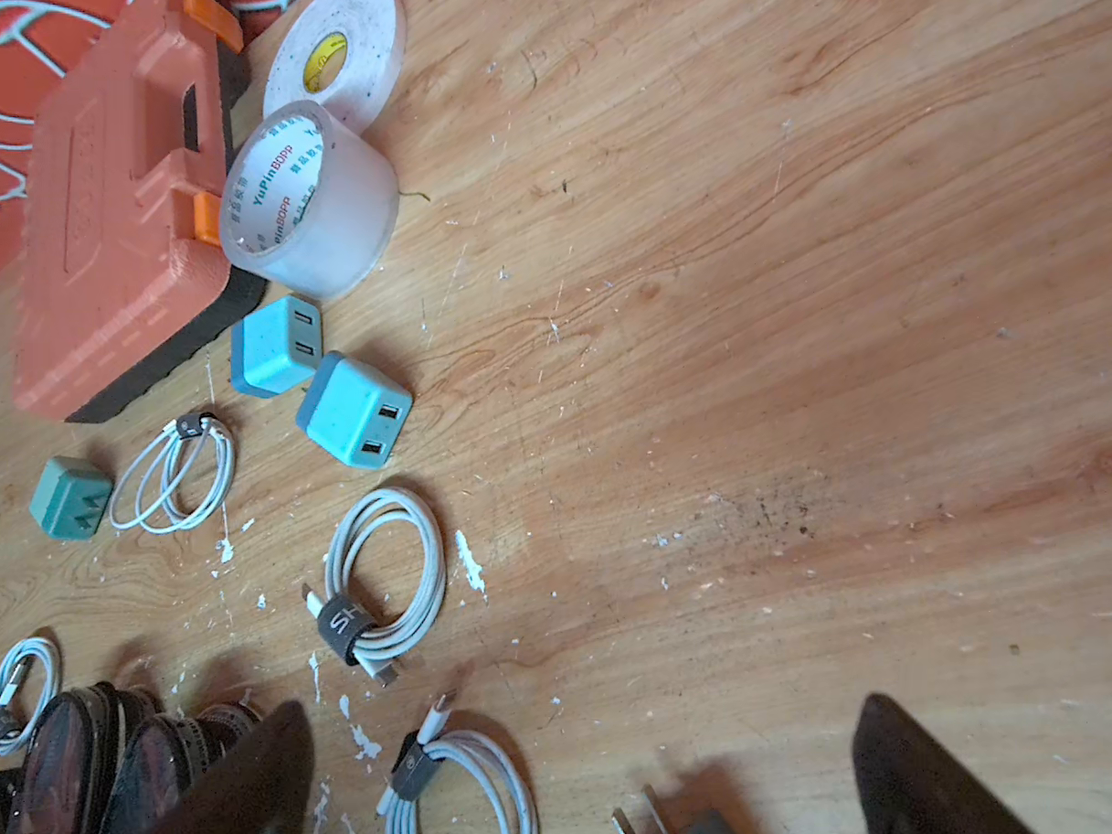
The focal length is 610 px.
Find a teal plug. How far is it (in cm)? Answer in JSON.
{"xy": [72, 492], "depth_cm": 40.9}
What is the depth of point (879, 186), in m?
0.229
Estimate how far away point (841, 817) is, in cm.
18.9
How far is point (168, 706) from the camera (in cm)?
34.7
